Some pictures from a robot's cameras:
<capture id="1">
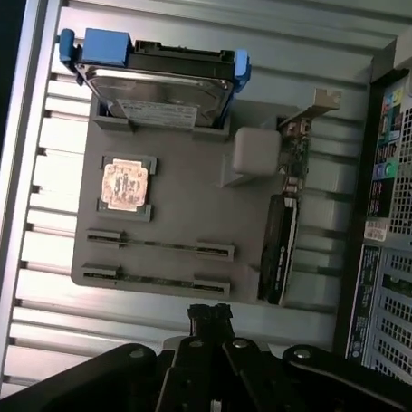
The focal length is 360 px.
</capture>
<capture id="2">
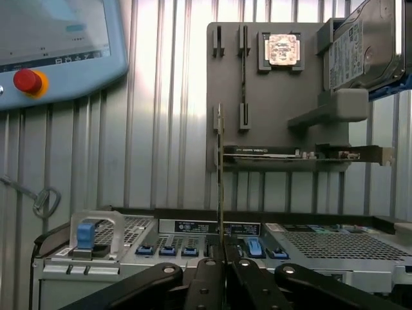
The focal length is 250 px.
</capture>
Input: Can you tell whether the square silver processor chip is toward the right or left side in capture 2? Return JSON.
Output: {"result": "right"}
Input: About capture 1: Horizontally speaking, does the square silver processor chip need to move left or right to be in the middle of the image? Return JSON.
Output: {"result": "right"}
